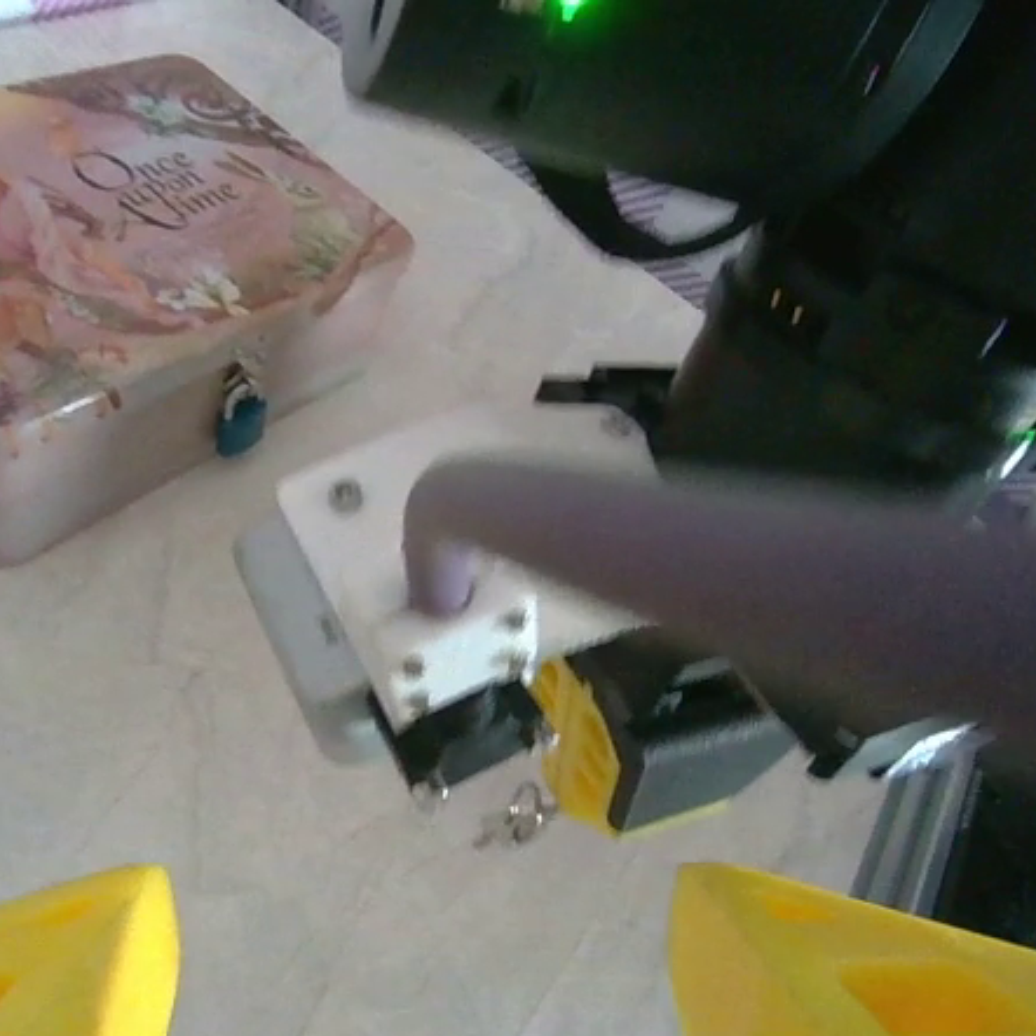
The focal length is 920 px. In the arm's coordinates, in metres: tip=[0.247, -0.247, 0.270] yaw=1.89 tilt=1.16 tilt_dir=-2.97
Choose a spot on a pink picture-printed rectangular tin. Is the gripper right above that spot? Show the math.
Pink picture-printed rectangular tin: at (57, 287)
Spot straight below the gripper: below the picture
Error right in the picture ≈ -0.097 m
Error up in the picture ≈ 0.282 m
Picture right, in the arm's axes = (cos(yaw), sin(yaw)) = (cos(1.89), sin(1.89)) = (-0.314, 0.949)
Picture up, in the arm's axes = (-sin(yaw), cos(yaw)) = (-0.949, -0.314)
Move = error right × picture right + error up × picture up = -0.097 × (-0.314, 0.949) + 0.282 × (-0.949, -0.314) = (-0.237, -0.181) m
Goal = tip + move = (0.247, -0.247) + (-0.237, -0.181) = (0.010, -0.428) m
Length of the move = √((-0.237)² + (-0.181)²) = 0.298 m
Lined up (within 0.02 m)? 0.298 ≥ 0.02, so no
